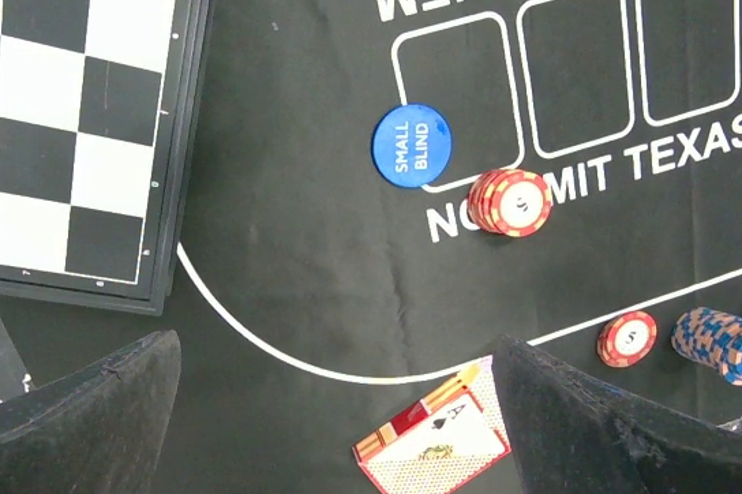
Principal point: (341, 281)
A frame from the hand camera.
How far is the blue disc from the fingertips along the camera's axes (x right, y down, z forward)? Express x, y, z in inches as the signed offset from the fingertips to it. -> (1.8, -4.1, 6.7)
